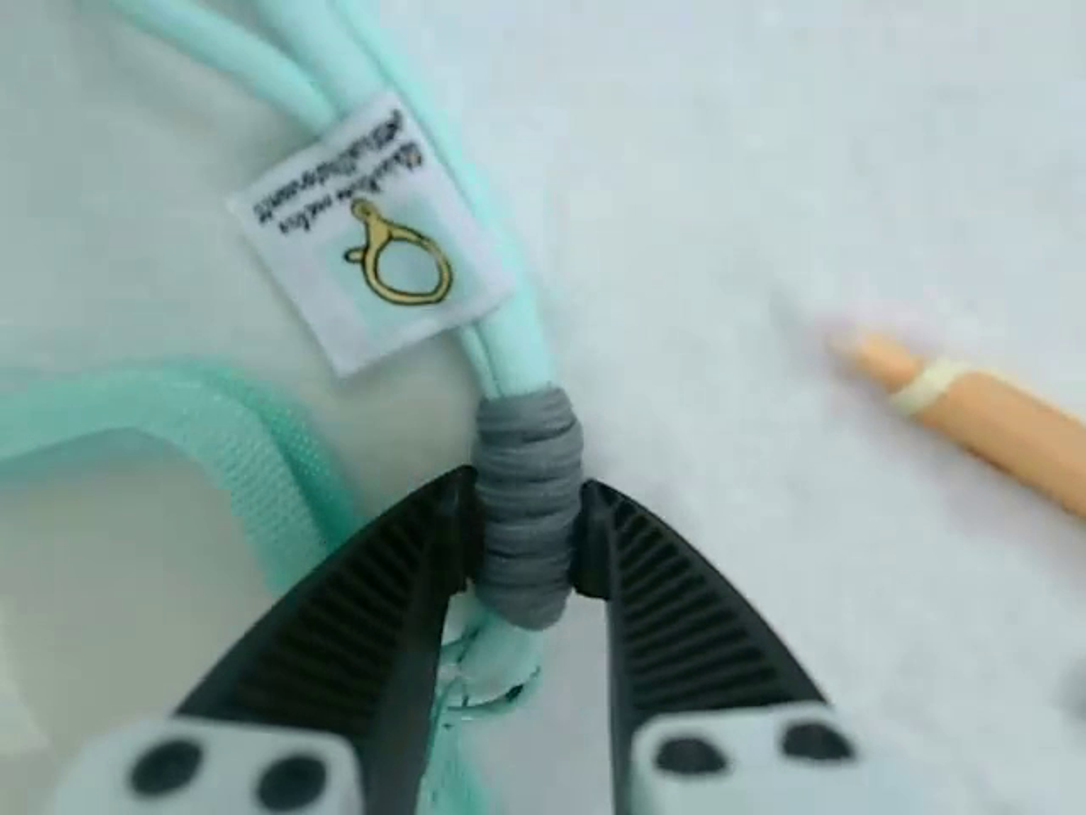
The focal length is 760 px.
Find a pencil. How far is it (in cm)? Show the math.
Pixel: (985, 427)
Edge pixels: (952, 442), (992, 373)
Apparent span = sqrt((992 - 952)^2 + (442 - 373)^2) = 80 px
Actual span ≈ 1.3 cm
Distance from the camera = focal length * actual span / apparent span = 760 * 1.3 / 80 = 12.3 cm
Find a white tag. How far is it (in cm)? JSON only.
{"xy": [370, 238], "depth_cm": 12.6}
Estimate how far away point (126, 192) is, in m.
0.13
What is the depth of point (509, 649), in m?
0.14
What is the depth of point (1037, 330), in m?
0.13
